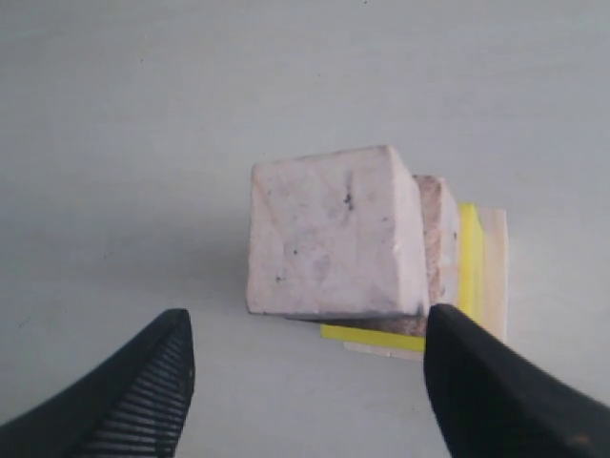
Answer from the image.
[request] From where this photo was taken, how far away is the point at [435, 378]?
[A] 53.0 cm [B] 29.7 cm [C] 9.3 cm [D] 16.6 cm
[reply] [C] 9.3 cm
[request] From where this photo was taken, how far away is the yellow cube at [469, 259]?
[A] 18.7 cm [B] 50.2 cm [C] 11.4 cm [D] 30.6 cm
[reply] [A] 18.7 cm
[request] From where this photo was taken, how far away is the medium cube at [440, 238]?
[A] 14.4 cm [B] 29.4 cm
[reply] [A] 14.4 cm
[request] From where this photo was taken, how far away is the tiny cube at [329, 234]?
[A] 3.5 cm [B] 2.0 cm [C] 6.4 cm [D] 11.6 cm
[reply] [D] 11.6 cm
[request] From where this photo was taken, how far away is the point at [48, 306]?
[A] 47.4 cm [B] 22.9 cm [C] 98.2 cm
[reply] [A] 47.4 cm
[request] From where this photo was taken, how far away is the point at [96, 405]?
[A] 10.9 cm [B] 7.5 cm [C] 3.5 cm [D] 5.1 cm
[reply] [B] 7.5 cm
